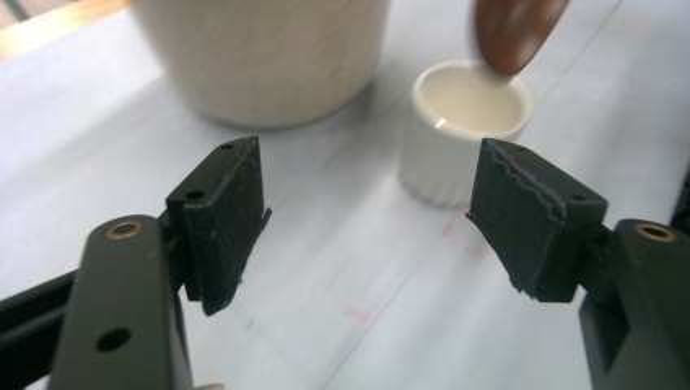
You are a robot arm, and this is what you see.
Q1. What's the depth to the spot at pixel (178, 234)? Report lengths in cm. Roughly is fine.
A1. Approximately 8 centimeters.

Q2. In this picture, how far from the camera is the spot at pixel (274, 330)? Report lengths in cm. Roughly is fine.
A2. The depth is 19 centimeters.

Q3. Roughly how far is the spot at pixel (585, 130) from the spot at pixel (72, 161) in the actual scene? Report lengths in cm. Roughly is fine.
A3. I get 39 centimeters.

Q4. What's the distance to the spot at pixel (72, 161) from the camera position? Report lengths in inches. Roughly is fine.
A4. Maybe 10 inches.

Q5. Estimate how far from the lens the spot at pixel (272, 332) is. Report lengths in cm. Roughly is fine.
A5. Close to 19 centimeters.

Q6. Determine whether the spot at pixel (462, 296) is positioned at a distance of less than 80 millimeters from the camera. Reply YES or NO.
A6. NO

